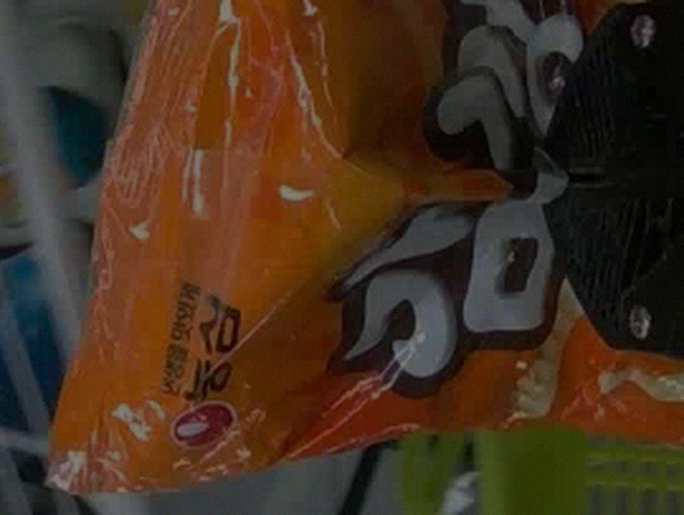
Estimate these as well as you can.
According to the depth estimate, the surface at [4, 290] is 45.2 centimetres from the camera.
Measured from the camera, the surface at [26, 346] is 46.8 centimetres away.
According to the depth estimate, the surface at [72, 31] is 43.9 centimetres from the camera.
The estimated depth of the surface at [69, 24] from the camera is 43.8 centimetres.
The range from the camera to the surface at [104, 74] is 46.1 centimetres.
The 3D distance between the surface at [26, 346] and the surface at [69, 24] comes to 15.5 centimetres.
